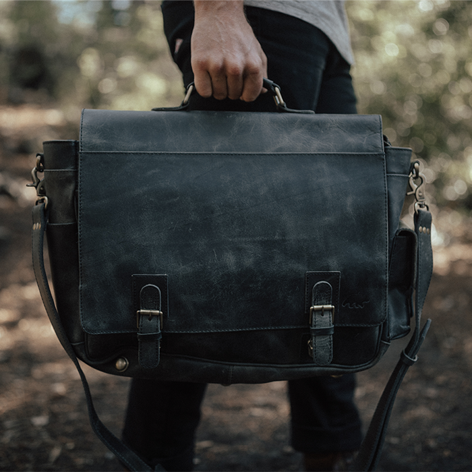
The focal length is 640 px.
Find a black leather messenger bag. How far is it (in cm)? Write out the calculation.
Position in the image: (232, 249)
Edge pixels: (33, 232), (429, 268)
Apparent size = √((429 - 33)² + (268 - 232)²) = 398 px
Real size ≈ 46.5 cm
Distance = focal length · real size / apparent size = 640 · 46.5 / 398 = 74.8 cm
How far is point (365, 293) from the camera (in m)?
0.763
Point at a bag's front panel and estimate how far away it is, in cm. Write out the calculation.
Position in the image: (232, 238)
Edge pixels: (79, 238), (386, 238)
Apparent size = 386 - 79 = 307 px
Real size ≈ 35.6 cm
Distance = focal length · real size / apparent size = 640 · 35.6 / 307 = 74.2 cm
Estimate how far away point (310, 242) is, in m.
0.750
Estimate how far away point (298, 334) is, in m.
0.769
